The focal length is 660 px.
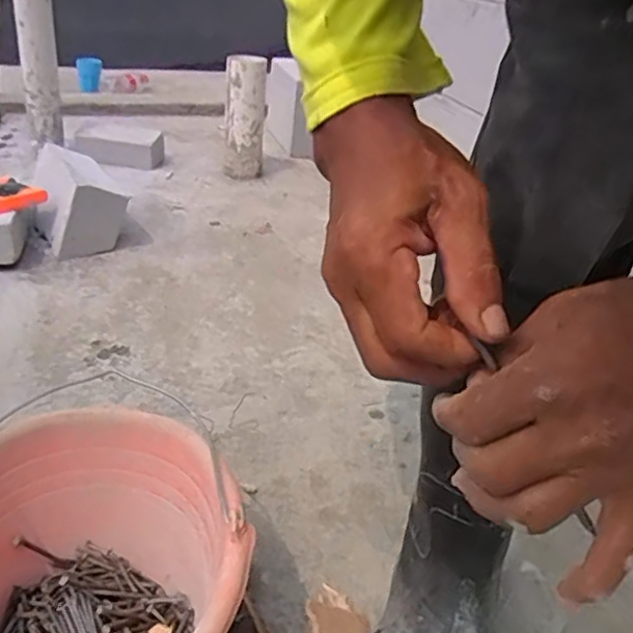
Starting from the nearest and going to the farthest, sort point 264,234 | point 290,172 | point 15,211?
point 15,211 → point 264,234 → point 290,172

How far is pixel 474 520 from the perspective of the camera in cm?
47.8

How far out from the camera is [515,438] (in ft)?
0.903

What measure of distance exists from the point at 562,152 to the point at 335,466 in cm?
48.9

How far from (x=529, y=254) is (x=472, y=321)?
9.8 cm

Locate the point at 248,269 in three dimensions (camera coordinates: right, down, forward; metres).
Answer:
(-0.122, -0.085, 1.172)

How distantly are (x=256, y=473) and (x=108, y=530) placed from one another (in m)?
0.196

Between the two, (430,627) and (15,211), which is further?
(15,211)

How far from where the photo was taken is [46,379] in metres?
0.846

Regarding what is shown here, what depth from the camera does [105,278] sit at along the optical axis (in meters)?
1.072

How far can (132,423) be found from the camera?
1.743ft

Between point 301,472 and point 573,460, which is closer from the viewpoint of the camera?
point 573,460

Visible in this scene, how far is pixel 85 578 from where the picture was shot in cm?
53.0

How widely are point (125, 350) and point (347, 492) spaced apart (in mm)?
394

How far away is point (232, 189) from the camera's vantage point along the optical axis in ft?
4.989

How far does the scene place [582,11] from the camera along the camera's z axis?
1.000 feet

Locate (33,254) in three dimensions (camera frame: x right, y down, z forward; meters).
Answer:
(-0.491, -0.107, 1.110)

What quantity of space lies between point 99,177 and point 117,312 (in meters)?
0.282

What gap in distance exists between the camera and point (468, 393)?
0.935ft

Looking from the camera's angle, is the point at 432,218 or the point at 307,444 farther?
the point at 307,444

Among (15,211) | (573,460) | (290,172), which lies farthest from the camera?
(290,172)

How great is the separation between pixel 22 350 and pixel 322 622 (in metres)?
0.569

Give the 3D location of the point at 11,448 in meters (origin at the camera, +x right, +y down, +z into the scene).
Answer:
(-0.235, 0.102, 0.492)
